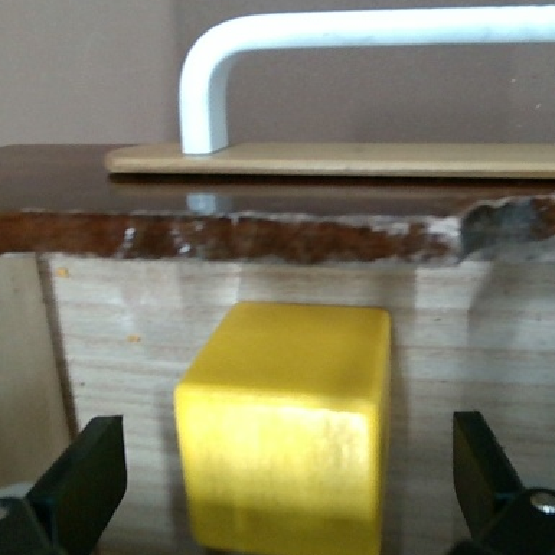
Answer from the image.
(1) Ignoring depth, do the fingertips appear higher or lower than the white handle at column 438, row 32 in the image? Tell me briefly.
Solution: In the image, the fingertips appear lower than the white handle at column 438, row 32.
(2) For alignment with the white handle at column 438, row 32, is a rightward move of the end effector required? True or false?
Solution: True.
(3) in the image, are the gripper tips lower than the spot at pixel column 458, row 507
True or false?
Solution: False.
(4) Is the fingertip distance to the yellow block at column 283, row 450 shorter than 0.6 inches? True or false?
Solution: False.
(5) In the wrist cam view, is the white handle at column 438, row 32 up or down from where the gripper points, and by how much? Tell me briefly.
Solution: Move 4.0 inches up.
